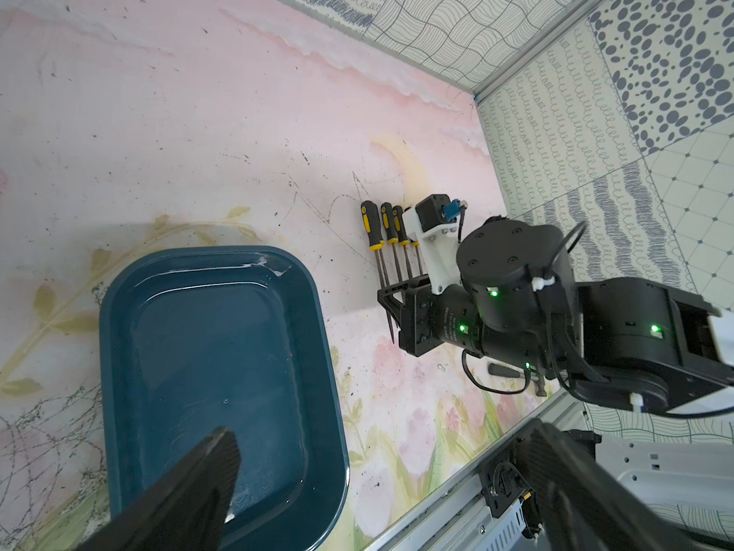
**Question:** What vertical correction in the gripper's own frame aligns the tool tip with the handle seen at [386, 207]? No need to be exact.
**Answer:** Down 5cm.

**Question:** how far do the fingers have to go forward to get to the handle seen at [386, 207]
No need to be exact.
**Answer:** 41cm.

